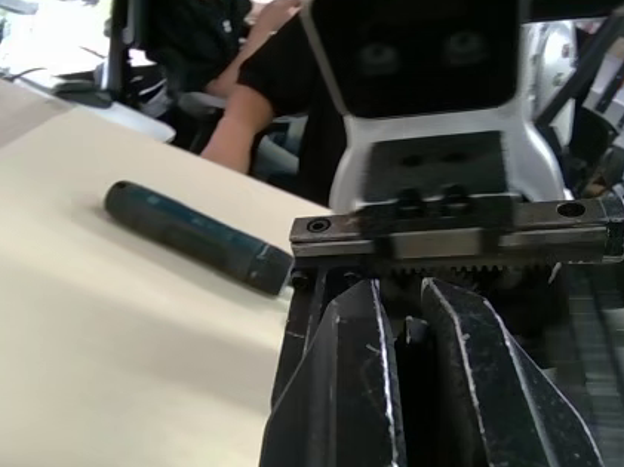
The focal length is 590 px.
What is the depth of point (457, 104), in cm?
13.4
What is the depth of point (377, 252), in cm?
13.3
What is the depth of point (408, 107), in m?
0.14
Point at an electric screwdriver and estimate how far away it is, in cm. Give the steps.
Pixel: (193, 236)
Opposite edges: (187, 257), (206, 217)
Span in the image = √((206 - 187)² + (257 - 217)²) = 44 px
Real span ≈ 3.6 cm
Depth = focal length · real span / span in the image = 590 · 3.6 / 44 = 48.3 cm
